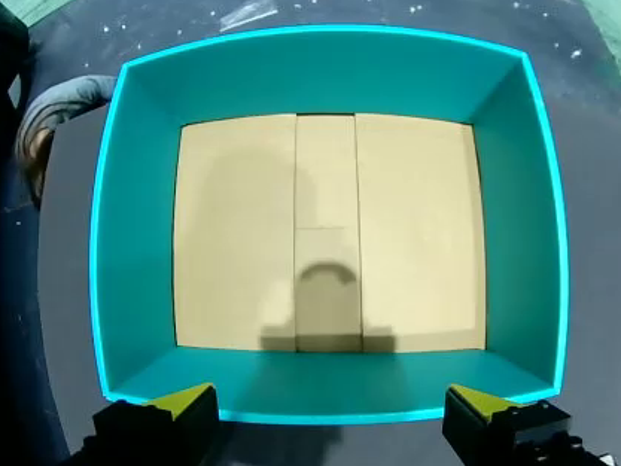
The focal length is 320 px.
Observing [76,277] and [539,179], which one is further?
[76,277]

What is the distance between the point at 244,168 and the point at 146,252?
5.45 inches

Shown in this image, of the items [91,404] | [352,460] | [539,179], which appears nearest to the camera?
[539,179]

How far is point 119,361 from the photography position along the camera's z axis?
0.718ft

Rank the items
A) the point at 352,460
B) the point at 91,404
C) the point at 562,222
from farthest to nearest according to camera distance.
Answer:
the point at 91,404 > the point at 352,460 > the point at 562,222

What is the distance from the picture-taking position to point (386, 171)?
333mm

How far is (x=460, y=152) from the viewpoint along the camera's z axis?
33.1cm

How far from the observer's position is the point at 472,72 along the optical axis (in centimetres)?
24.5

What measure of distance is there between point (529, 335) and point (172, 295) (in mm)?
370

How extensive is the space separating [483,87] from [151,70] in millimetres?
323

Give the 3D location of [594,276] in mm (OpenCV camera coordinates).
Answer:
(388, 43, 299)

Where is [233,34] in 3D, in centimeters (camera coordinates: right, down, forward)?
(-7.0, -17.2, 22.8)

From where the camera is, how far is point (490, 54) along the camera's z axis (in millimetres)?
214

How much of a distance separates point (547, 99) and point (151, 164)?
0.52m

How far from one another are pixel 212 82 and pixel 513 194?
31.1cm

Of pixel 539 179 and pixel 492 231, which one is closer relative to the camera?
pixel 539 179

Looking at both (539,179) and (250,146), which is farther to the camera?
(250,146)

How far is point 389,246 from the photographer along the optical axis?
0.32 m

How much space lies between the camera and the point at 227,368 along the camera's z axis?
0.26m

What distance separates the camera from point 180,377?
0.780 feet

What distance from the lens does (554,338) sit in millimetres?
177

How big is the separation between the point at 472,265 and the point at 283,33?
0.30 metres

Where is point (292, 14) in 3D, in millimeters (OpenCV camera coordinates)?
(-35, -319, 377)
